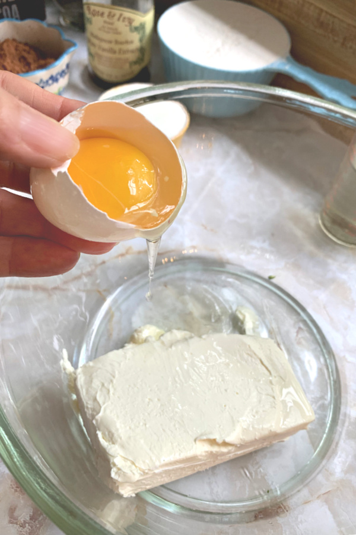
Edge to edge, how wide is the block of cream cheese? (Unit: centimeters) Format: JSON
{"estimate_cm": 5.6}
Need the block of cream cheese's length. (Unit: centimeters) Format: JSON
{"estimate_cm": 8.6}
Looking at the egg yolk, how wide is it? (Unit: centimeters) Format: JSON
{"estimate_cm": 3.0}
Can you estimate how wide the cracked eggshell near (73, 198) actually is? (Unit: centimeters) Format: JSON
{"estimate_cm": 4.9}
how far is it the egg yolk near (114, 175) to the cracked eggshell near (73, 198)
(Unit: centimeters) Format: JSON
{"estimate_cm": 2.2}
